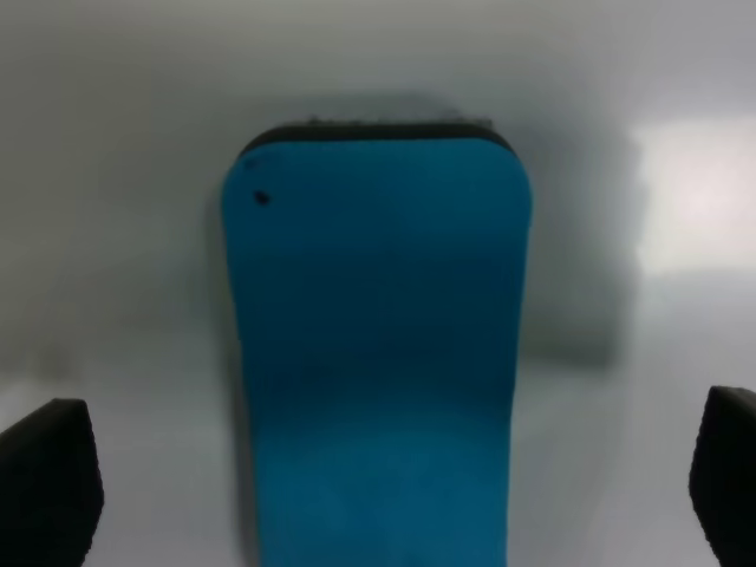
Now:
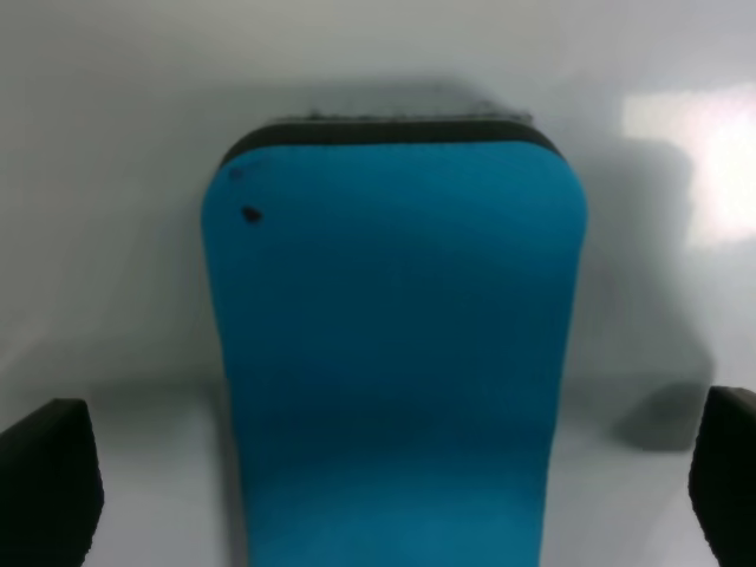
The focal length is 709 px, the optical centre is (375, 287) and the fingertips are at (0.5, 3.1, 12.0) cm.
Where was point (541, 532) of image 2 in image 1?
[508, 470]
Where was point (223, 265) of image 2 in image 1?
[240, 243]
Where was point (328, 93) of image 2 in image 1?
[326, 102]
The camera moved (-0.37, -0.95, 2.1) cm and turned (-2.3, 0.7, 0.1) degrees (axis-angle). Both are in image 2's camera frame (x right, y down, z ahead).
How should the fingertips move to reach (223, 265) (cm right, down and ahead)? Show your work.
Same point in image 1: (240, 243)
Lens distortion: small
With the camera's turn undone = (240, 243) rotated by (2.3, -0.7, -0.1) degrees = (230, 214)
Parallax in y = 214 - 265 = -51 px
Pixels from centre = 214 - 287 = -73 px
Depth = (focal length * move down - pixels from centre * move ahead) / parallax = (709 * (-0.95) - (-73) * 2.1) / (-51) = (-673.55 - (-153.3)) / (-51) = -520.25 / (-51) = 10.2 cm
Right of the camera = (x - centre x) * depth / focal length = (223 - 375) * 10.2 / 709 = -2.2 cm
Down from the camera = (y - centre y) * depth / focal length = (265 - 287) * 10.2 / 709 = -0.3 cm
Offset = (right, down, depth) - fingertips = (-2.2, -0.3, 10.2) - (0.5, 3.1, 12.0) = (-2.7, -3.4, -1.8) cm
Between the fingers? no
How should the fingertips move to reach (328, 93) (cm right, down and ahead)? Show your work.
Same point in image 1: (326, 102)
Lens distortion: small
With the camera's turn undone = (326, 102) rotated by (2.3, -0.7, -0.1) degrees = (316, 71)
Parallax in y = 71 - 93 = -22 px
Pixels from centre = 71 - 287 = -216 px
Depth = (focal length * move down - pixels from centre * move ahead) / parallax = (709 * (-0.95) - (-216) * 2.1) / (-22) = (-673.55 - (-453.6)) / (-22) = -219.95 / (-22) = 10.0 cm
Right of the camera = (x - centre x) * depth / focal length = (328 - 375) * 10.0 / 709 = -0.7 cm
Down from the camera = (y - centre y) * depth / focal length = (93 - 287) * 10.0 / 709 = -2.7 cm
Offset = (right, down, depth) - fingertips = (-0.7, -2.7, 10.0) - (0.5, 3.1, 12.0) = (-1.2, -5.8, -2.0) cm
Between the fingers? no
